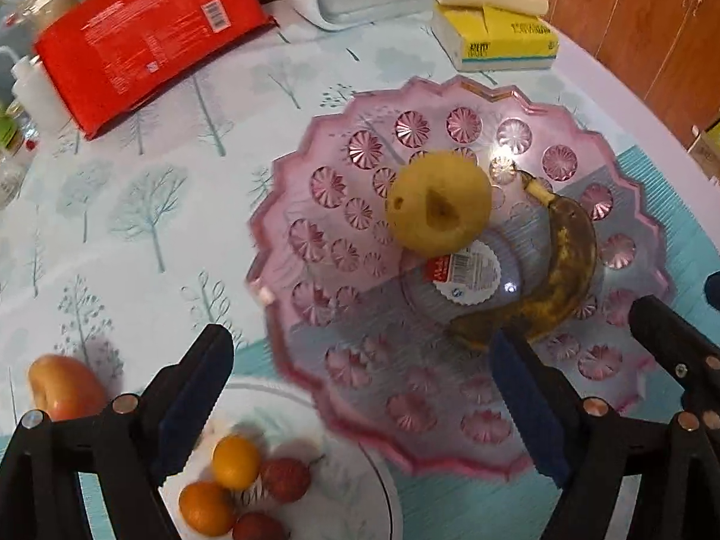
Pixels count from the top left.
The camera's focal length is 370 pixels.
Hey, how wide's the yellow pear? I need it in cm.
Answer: 6.9
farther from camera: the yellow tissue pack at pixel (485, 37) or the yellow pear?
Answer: yellow tissue pack
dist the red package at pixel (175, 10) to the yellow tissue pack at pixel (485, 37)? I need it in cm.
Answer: 35.9
